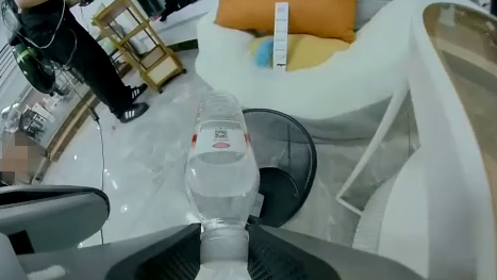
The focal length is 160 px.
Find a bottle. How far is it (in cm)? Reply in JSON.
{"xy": [221, 174], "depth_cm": 11.8}
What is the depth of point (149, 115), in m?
1.03
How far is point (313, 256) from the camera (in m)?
0.06
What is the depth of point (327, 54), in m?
0.41
